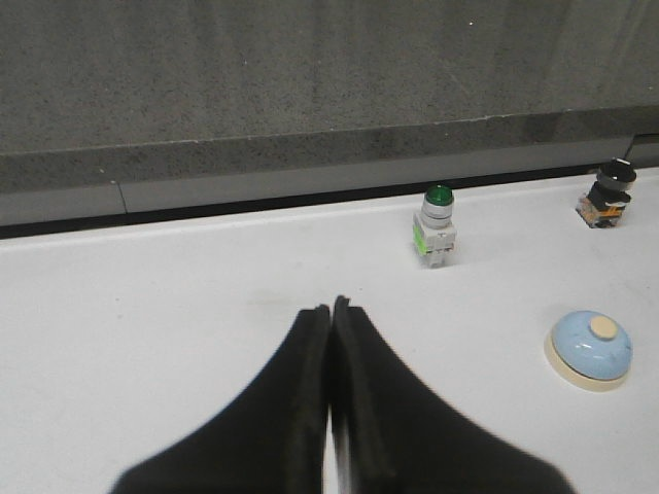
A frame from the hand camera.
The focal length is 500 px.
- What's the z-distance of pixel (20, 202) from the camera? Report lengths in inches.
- 19.1 in.
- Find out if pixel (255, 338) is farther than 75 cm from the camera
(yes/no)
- No.
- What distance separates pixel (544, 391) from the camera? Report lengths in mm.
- 396 mm.
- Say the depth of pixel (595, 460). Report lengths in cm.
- 35.7 cm.
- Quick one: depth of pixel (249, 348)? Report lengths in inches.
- 16.5 in.
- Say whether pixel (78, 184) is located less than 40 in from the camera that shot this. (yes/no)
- Yes.
